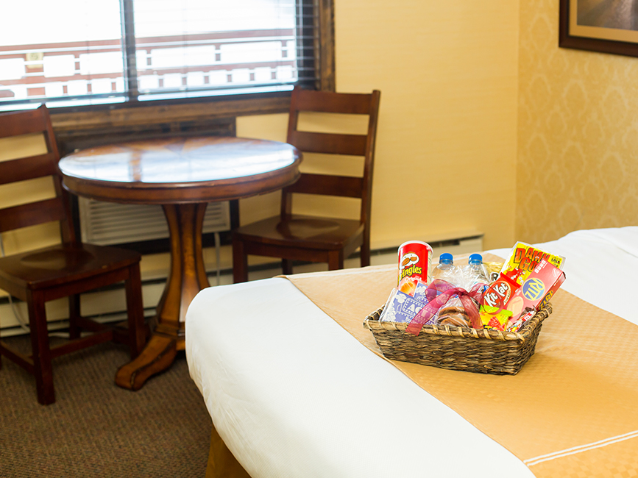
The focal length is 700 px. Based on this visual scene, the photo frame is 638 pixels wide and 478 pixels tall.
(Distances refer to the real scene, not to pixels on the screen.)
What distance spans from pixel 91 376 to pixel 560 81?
258 cm

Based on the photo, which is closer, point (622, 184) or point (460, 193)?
point (622, 184)

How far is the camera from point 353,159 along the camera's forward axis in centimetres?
354

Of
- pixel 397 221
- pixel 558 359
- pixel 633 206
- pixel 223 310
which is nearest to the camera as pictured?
pixel 558 359

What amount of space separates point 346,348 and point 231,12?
2.27 meters

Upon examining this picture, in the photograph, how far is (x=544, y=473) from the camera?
1054 millimetres

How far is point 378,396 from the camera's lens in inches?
50.7

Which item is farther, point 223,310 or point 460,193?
point 460,193

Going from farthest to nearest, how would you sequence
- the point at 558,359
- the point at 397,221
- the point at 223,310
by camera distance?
the point at 397,221, the point at 223,310, the point at 558,359

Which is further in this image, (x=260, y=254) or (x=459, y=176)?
(x=459, y=176)

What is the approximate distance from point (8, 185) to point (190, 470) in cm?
163

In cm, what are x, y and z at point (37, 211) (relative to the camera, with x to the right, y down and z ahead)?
(-115, -11, 290)

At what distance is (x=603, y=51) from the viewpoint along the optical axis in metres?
3.12

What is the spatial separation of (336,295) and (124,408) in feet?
3.83

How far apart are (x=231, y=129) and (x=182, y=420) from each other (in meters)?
1.45

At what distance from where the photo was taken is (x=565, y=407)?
1234mm

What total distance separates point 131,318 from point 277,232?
2.27ft

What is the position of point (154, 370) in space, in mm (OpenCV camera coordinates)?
(-646, 515, 2759)

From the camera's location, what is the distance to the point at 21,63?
3.04 m

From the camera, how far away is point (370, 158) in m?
3.08

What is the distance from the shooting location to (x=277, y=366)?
1.45m

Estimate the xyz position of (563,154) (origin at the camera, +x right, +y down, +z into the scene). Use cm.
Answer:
(123, -43, 349)

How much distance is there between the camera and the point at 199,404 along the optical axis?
257 centimetres
